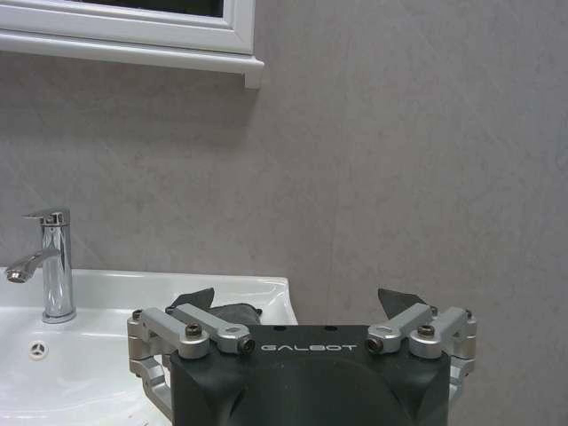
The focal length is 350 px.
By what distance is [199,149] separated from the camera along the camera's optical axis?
663 millimetres

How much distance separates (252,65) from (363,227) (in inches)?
14.89

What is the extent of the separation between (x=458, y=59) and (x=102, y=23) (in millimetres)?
652

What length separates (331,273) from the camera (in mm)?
718

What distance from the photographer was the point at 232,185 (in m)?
0.678

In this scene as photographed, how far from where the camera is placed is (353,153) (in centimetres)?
69.5

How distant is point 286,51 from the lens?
66.0 cm

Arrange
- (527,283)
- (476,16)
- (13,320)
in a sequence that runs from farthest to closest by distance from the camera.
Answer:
(527,283) > (476,16) > (13,320)

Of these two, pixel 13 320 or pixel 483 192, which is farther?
pixel 483 192

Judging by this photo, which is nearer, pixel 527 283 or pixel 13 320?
pixel 13 320

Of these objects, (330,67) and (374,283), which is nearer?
(330,67)

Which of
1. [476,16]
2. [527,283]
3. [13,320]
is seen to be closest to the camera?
[13,320]

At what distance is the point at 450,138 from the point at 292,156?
0.330 meters

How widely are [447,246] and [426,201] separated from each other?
10.8 cm

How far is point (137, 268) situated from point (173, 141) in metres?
0.256

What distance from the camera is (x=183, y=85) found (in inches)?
25.51

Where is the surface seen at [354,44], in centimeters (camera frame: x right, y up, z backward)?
(14.6, 33.3, -67.1)

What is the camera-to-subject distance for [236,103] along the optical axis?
661 millimetres

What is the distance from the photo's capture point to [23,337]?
545mm

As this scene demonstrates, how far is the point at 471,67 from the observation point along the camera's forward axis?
2.288 ft

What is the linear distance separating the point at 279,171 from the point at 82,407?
51.2cm

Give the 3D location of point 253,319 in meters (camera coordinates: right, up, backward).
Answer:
(-0.041, -0.162, -0.542)

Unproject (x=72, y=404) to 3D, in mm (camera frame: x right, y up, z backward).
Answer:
(-322, -294, -534)
